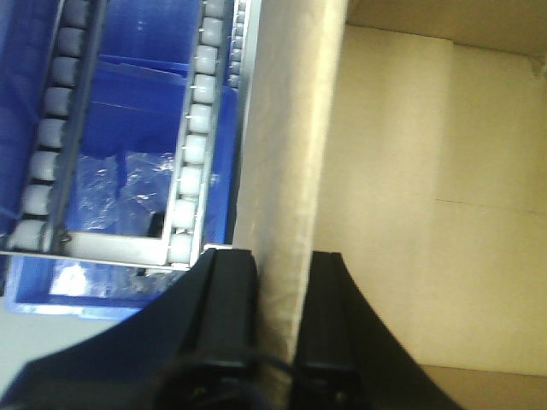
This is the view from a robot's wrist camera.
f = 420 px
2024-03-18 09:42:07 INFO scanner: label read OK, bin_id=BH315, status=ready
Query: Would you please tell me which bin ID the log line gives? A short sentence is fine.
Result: The bin ID in the log line is BH315.
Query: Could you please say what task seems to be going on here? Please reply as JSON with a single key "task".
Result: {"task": "gripping or handling the side of an open cardboard box"}
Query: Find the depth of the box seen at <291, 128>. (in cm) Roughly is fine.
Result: 10 cm.
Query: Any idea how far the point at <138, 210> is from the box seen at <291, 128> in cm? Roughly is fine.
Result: 80 cm.
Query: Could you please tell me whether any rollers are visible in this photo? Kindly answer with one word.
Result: Yes
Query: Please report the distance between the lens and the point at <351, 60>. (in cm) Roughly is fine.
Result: 35 cm.
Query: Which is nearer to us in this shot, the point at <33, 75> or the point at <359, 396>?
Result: The point at <359, 396>.
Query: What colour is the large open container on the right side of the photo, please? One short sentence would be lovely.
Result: The container on the right is light brown.
